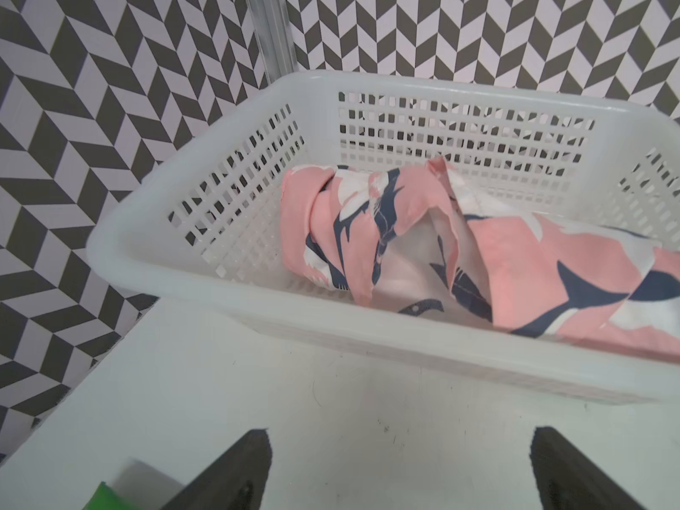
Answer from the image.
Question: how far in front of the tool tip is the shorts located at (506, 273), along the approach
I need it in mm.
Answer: 69 millimeters

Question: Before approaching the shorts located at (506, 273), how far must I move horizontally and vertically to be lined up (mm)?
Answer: right: 68 millimeters and up: 17 millimeters

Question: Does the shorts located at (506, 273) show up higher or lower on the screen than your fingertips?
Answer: higher

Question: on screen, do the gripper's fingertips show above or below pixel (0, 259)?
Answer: below

